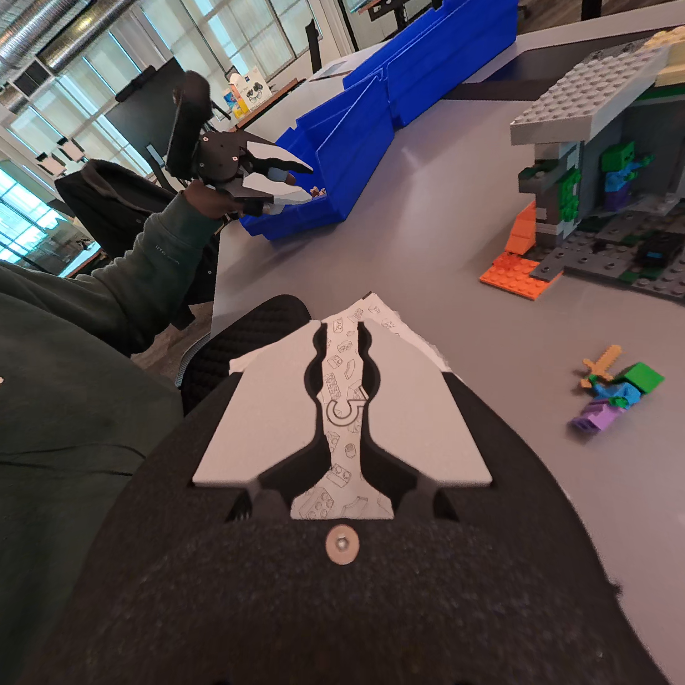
Question: Let me know the depth of pixel (608, 110). (Unit: meters) Answer in JSON.
Answer: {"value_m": 0.157}

Question: Checking: how far is pixel (96, 11) from pixel (47, 275) in meters? Answer in JSON.
Answer: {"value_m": 6.695}

Question: Checking: how far is pixel (342, 460) from my camera right now in meters? Answer in JSON.
Answer: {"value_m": 0.197}

